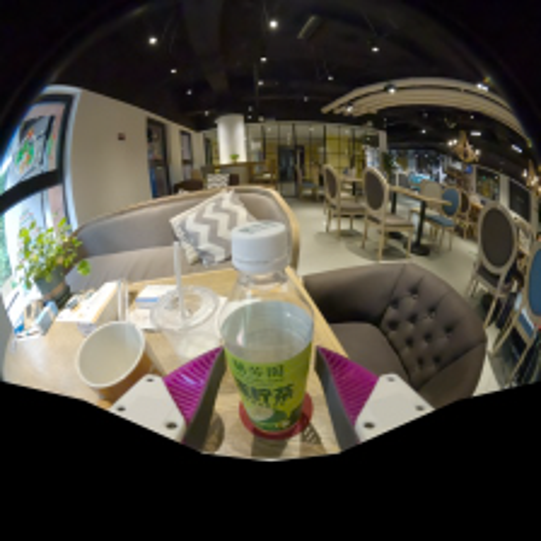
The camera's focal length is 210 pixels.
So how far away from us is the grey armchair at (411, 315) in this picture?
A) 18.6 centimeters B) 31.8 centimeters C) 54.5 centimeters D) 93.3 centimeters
C)
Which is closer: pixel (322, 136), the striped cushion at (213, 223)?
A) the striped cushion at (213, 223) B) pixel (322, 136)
A)
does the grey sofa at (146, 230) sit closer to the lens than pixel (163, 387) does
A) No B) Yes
A)
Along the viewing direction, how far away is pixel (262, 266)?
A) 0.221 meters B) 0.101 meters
B)
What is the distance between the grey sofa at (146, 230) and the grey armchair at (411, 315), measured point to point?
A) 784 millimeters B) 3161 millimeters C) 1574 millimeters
C)
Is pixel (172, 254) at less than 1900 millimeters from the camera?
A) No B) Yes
B)
